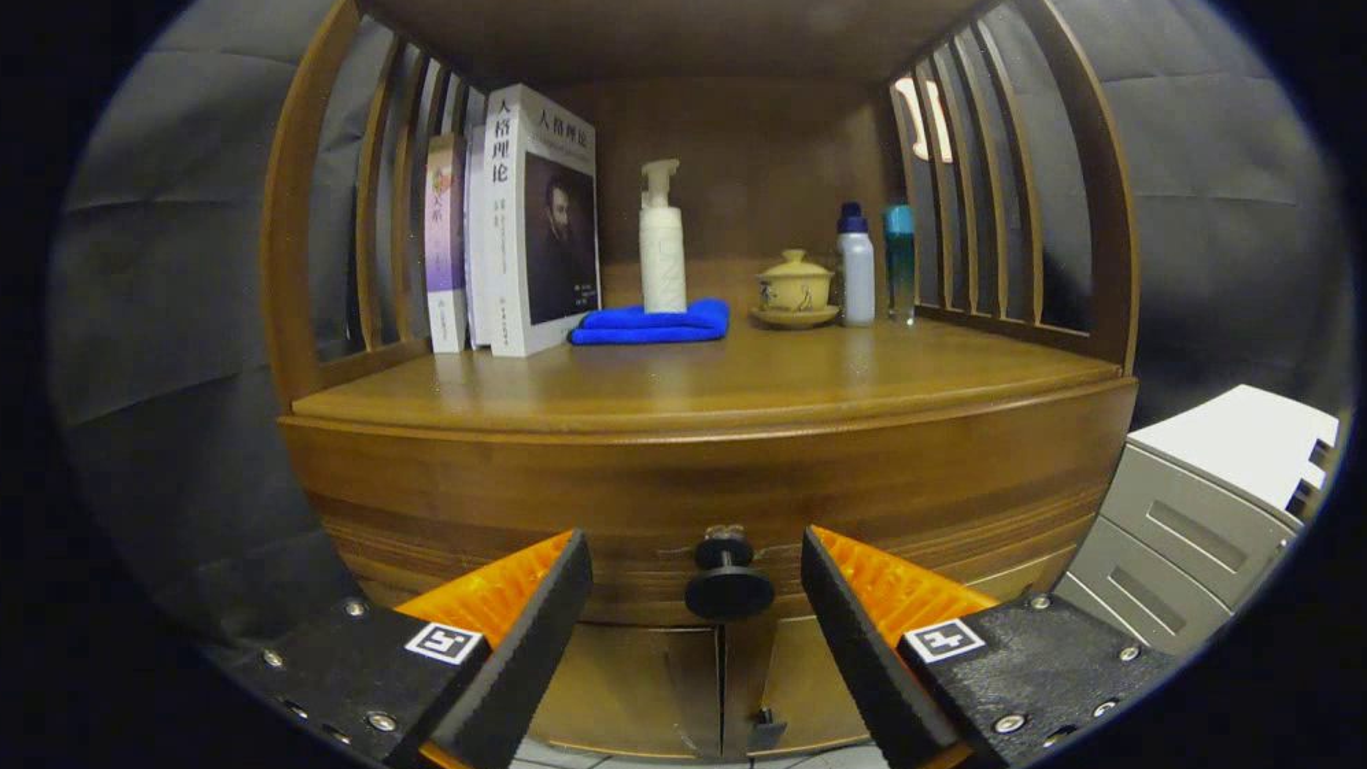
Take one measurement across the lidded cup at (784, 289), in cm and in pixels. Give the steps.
Real size ~ 7.0 cm
Edge pixels: (758, 289), (831, 289)
Apparent size = 831 - 758 = 73 px
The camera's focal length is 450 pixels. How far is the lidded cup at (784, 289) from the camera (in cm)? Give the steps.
Distance = focal length * real size / apparent size = 450 * 7.0 / 73 = 43.2 cm
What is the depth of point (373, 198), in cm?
27.5
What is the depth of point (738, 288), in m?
0.529
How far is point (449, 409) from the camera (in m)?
0.208
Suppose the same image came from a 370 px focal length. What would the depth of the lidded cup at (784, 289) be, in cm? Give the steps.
Distance = focal length * real size / apparent size = 370 * 7.0 / 73 = 35.5 cm
